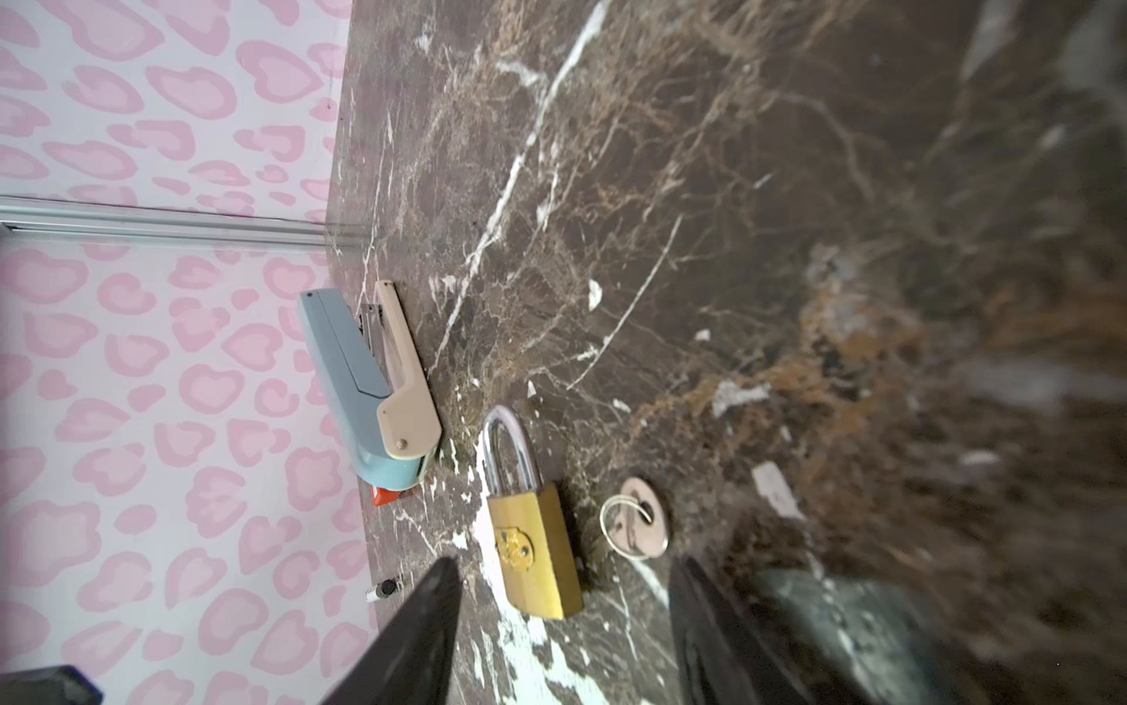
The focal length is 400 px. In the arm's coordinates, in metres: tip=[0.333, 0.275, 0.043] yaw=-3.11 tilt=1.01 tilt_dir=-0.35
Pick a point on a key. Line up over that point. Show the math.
Key: at (640, 524)
Spot straight below the gripper: (648, 534)
Error right in the image ~ -0.003 m
Error up in the image ~ 0.001 m
Image right, in the arm's axes = (cos(yaw), sin(yaw)) = (cos(-3.11), sin(-3.11)) = (-1.000, -0.032)
Image up, in the arm's axes = (-sin(yaw), cos(yaw)) = (0.032, -1.000)
Move = error right * image right + error up * image up = -0.003 * (-1.000, -0.032) + 0.001 * (0.032, -1.000) = (0.003, -0.001) m
New position = tip + move = (0.333, 0.275) + (0.003, -0.001) = (0.336, 0.274) m
Length of the move = sqrt(0.003**2 + (-0.001)**2) = 0.003 m
Lined up already (within 0.02 m)? 0.003 < 0.02, so yes
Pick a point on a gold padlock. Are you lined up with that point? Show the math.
Gold padlock: at (533, 544)
Spot straight below the gripper: (648, 534)
Error right in the image ~ -0.037 m
Error up in the image ~ -0.017 m
Image right, in the arm's axes = (cos(yaw), sin(yaw)) = (cos(-3.11), sin(-3.11)) = (-1.000, -0.032)
Image up, in the arm's axes = (-sin(yaw), cos(yaw)) = (0.032, -1.000)
Move = error right * image right + error up * image up = -0.037 * (-1.000, -0.032) + (-0.017) * (0.032, -1.000) = (0.036, 0.018) m
New position = tip + move = (0.333, 0.275) + (0.036, 0.018) = (0.369, 0.293) m
Length of the move = sqrt(0.036**2 + 0.018**2) = 0.040 m
Lined up (within 0.02 m)? 0.040 >= 0.02, so no
